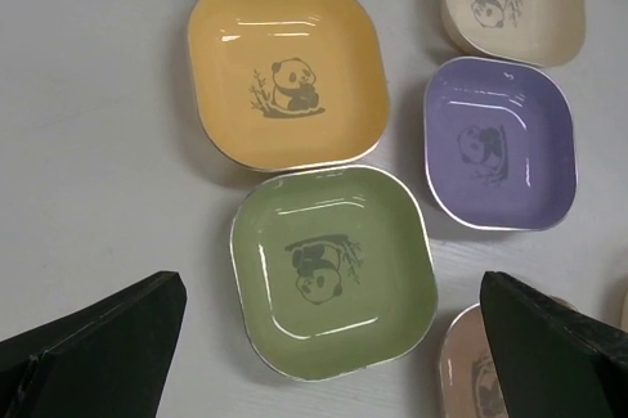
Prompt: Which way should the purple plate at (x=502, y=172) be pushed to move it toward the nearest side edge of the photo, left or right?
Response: right

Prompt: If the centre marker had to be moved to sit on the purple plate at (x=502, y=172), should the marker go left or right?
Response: right

